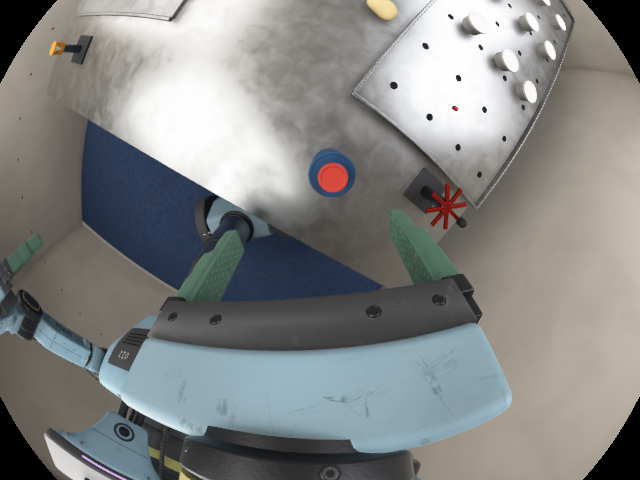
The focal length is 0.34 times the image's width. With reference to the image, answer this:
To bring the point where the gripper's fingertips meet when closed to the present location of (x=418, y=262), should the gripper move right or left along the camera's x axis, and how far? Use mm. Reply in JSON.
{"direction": "right", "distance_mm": 54}

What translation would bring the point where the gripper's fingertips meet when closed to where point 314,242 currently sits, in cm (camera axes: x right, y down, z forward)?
(-1.0, 1.3, 47.4)

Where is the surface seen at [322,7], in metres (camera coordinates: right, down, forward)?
(0.006, -0.559, 0.296)

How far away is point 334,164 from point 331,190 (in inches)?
1.99

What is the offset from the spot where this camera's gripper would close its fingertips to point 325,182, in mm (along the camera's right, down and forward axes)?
(16, -101, 239)

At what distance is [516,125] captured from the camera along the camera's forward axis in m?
0.401

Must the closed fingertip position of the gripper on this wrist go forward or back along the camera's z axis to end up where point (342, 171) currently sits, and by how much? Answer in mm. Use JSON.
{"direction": "forward", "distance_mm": 228}

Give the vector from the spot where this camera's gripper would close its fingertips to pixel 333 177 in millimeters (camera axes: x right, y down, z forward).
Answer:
(31, -110, 234)

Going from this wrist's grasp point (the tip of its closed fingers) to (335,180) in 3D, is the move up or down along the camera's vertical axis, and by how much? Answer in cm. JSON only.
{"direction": "up", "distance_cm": 10.5}

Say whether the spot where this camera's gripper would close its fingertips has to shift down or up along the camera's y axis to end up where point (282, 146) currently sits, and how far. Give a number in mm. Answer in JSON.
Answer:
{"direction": "up", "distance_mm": 223}

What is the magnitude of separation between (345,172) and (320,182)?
0.164 ft

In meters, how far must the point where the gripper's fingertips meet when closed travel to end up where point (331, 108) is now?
0.421

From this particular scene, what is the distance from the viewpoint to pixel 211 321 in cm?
6.1

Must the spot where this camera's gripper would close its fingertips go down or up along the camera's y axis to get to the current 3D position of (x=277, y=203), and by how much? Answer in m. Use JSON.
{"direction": "up", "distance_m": 0.092}

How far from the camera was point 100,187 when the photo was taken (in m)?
1.232

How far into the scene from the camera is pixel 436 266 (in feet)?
0.281

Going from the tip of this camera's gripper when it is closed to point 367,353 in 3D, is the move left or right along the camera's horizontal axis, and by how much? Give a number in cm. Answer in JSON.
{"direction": "right", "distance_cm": 1.7}

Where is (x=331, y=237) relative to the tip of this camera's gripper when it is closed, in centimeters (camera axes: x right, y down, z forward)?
(3.9, -0.1, 46.6)

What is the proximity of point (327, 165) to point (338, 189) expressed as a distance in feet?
0.167

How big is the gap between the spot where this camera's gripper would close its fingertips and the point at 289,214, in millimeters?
440
